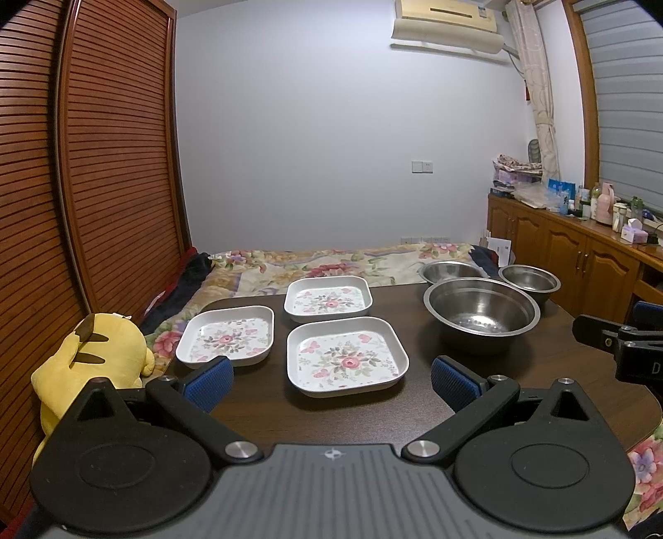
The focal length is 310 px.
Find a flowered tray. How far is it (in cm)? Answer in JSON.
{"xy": [344, 296], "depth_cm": 59.0}
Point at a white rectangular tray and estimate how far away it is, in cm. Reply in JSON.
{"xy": [348, 356], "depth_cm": 42.8}
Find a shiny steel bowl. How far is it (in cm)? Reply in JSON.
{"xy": [443, 270], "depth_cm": 61.4}
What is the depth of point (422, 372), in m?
0.384
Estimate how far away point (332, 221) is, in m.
2.373
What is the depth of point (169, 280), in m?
1.257
